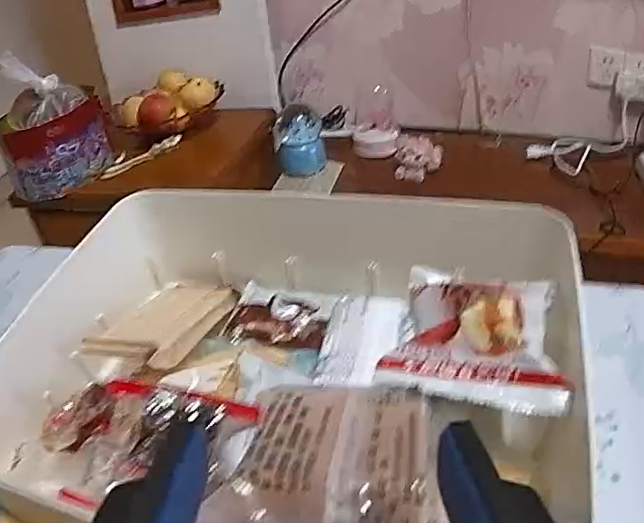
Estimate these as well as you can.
> Let me know the depth of point (x=512, y=276). Give it in millimeters.
~351 millimetres.
> For this image, determine the depth of the fruit bowl at (x=165, y=101). Give it in millimeters.
~1068 millimetres.
> what's the real distance the red-and-white packet at (x=474, y=341) to the wooden cabinet at (x=501, y=182)
Give it in millimeters.
~897 millimetres.
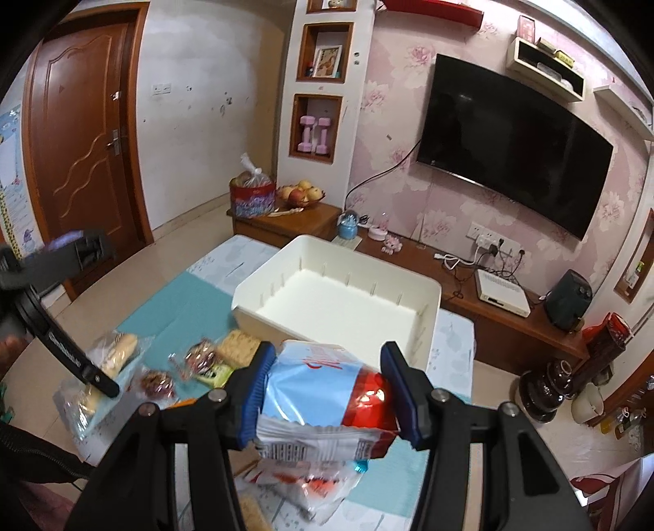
> Let me know the depth of point (x=228, y=95). Give it in millimeters.
~1740 millimetres.
> For this image, determine the depth of the low wooden cabinet at (x=511, y=327). Give it in millimeters.
~966 millimetres.
> what's the real distance the wall TV at (x=511, y=151) to the blue cloth at (x=192, y=294)
Give it in millimeters.
~1378 millimetres.
